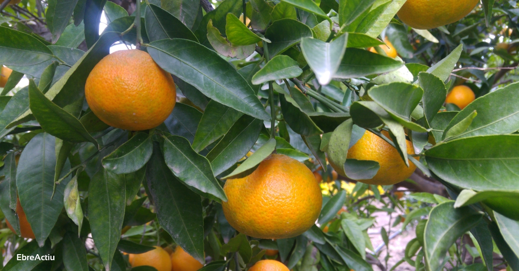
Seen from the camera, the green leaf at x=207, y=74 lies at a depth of 10.8 inches.
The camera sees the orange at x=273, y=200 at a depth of 10.4 inches.
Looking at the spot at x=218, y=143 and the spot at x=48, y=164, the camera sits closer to the spot at x=218, y=143.
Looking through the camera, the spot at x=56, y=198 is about 13.6 inches away.
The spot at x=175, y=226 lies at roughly 12.2 inches from the camera.
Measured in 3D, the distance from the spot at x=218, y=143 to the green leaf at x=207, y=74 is 1.8 inches.
